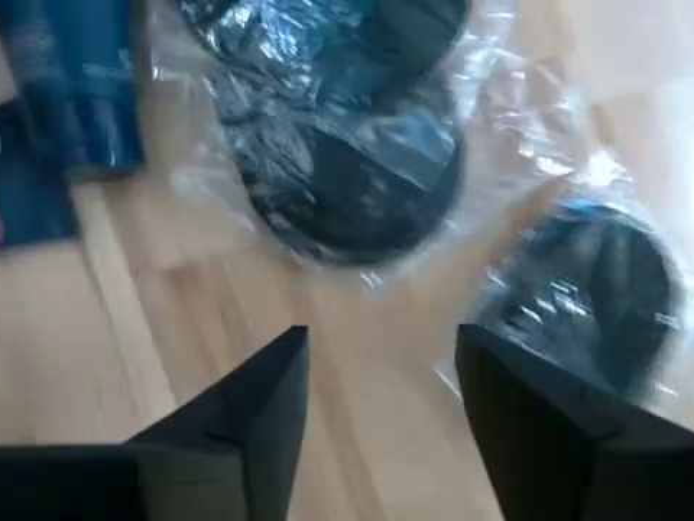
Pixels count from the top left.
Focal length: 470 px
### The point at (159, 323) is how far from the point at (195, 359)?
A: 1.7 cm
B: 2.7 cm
A: 1.7 cm

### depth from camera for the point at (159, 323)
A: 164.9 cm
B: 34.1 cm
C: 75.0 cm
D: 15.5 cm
D: 15.5 cm

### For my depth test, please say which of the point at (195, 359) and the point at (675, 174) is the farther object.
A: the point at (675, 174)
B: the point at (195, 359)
A: the point at (675, 174)

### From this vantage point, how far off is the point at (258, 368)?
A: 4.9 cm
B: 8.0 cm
B: 8.0 cm

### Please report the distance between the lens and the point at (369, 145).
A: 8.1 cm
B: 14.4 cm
B: 14.4 cm

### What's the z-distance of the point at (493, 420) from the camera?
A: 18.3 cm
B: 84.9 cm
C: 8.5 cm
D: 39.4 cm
C: 8.5 cm

